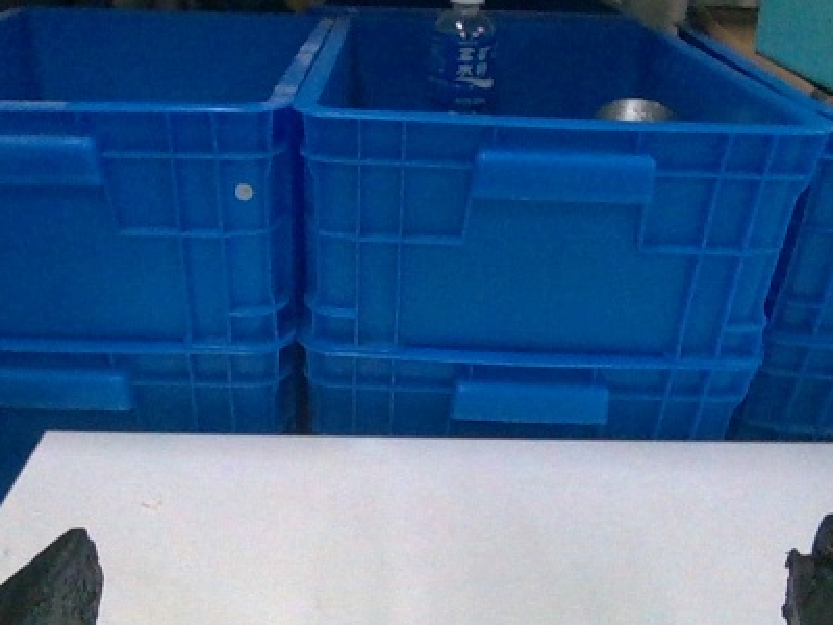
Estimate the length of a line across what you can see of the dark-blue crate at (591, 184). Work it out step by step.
Actual size ≈ 29.7 cm
Opposite edges: (306, 176), (797, 191)
Size in pixels = √((797 − 306)² + (191 − 176)²) = 491 px
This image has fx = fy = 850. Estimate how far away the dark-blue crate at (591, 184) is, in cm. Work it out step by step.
Depth = focal length × actual size / size in pixels = 850 × 29.7 / 491 = 51.4 cm
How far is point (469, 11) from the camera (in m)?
0.77
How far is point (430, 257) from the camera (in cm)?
52.8
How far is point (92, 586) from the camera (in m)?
0.10
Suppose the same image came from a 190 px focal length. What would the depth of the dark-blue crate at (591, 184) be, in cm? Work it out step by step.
Depth = focal length × actual size / size in pixels = 190 × 29.7 / 491 = 11.5 cm
